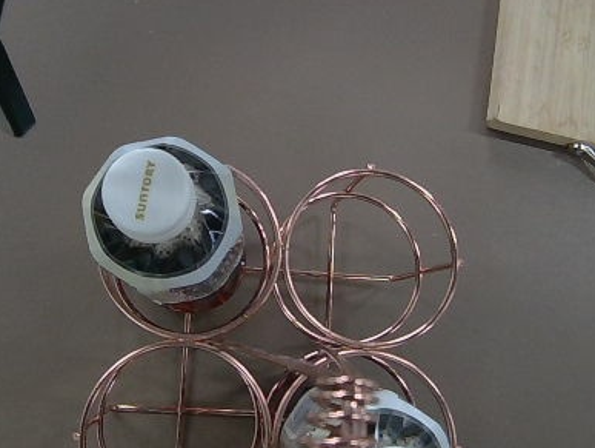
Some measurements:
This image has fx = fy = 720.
d_depth(the spot at <43, 442>, the spot at <192, 193>): 0.14 m
the spot at <63, 125> camera distance: 0.45 m
the spot at <2, 157> camera distance: 0.44 m
the spot at <239, 297> distance to camera: 0.45 m
distance camera to the spot at <91, 422>: 0.42 m
point-to-point distance the spot at <91, 422>–the spot at <432, 330>: 0.22 m
